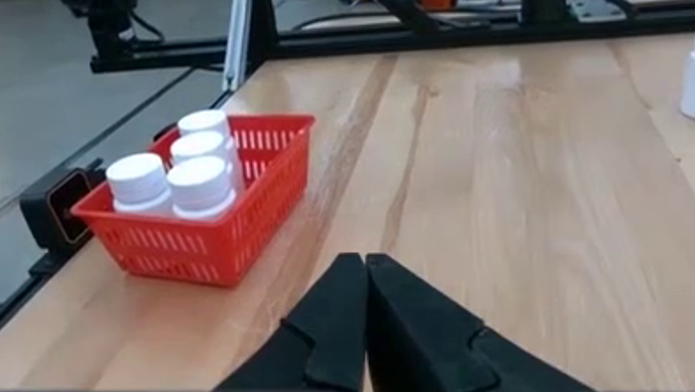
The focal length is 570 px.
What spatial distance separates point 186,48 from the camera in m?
0.814

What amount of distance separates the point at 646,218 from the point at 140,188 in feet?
1.029

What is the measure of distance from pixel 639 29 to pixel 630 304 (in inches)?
18.59

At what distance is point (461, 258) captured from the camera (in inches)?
13.99

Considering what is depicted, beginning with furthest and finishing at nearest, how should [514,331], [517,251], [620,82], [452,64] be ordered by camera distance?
1. [452,64]
2. [620,82]
3. [517,251]
4. [514,331]

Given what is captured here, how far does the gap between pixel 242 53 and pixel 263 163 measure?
317 millimetres

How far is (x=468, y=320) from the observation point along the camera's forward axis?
0.076m

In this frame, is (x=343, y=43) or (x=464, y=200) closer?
(x=464, y=200)

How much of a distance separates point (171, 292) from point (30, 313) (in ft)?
0.307

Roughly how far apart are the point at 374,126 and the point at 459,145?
9.1 centimetres

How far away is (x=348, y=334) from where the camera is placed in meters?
0.071

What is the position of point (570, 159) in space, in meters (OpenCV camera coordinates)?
(0.167, -0.028, 0.442)

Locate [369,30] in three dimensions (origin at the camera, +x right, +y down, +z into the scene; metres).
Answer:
(0.028, -0.225, 0.774)

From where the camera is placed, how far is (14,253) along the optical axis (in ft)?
6.417

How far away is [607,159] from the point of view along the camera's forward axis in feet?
1.427

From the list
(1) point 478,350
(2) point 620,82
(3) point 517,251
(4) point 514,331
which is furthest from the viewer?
(2) point 620,82

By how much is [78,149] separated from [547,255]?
2.759 m

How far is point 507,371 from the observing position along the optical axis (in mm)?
63

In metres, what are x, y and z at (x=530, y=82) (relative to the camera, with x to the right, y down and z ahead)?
(0.182, -0.115, 0.585)

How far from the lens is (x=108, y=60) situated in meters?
0.821

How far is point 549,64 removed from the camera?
2.039 feet

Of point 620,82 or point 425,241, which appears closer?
point 425,241

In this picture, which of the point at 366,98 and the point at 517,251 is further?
the point at 366,98
